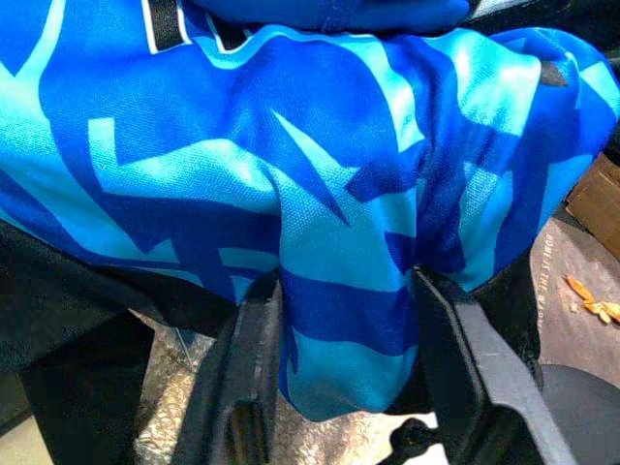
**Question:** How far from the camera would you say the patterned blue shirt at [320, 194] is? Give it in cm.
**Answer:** Somewhere near 9 centimetres.

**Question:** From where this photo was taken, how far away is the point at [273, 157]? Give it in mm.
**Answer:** Around 90 millimetres.

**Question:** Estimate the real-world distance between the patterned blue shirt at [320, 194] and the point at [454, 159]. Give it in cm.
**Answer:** About 3 centimetres.

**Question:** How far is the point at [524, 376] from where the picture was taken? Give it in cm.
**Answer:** Maybe 7 centimetres.

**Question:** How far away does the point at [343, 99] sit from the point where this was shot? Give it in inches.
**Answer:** About 4 inches.

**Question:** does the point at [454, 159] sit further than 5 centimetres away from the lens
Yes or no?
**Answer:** Yes

